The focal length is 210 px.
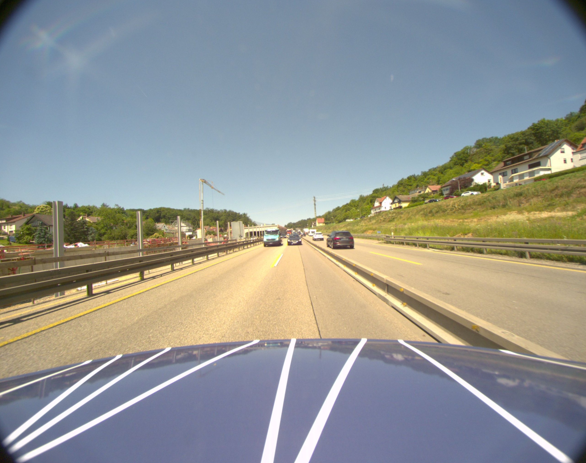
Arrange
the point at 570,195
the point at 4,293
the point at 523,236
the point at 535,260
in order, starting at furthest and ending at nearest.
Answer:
the point at 570,195 > the point at 523,236 > the point at 535,260 > the point at 4,293

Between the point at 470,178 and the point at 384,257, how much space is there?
260ft

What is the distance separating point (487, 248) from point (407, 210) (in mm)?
64668

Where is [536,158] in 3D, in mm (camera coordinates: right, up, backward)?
(61398, 18425, -52647)

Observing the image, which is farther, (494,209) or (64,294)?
(494,209)

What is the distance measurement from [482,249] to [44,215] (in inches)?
4626

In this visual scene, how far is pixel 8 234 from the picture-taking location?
79170 millimetres

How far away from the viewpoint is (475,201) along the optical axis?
148 feet

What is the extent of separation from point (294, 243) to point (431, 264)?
1753 centimetres

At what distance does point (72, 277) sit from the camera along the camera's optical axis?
215 inches

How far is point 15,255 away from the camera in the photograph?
2356cm

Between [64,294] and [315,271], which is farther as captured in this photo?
[315,271]

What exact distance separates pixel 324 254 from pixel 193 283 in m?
8.32

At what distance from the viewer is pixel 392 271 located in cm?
840

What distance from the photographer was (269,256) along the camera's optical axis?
49.3 ft

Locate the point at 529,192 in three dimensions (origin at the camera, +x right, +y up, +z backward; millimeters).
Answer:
(40754, 6720, -35991)

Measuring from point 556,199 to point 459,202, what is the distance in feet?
64.0

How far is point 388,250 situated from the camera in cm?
1672

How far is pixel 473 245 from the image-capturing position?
11377 mm

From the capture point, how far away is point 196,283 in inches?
296

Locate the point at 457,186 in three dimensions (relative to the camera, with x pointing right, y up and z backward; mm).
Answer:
(55144, 15162, -70126)

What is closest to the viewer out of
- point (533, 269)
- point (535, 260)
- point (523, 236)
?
point (533, 269)

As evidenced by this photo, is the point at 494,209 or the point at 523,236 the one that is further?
the point at 494,209
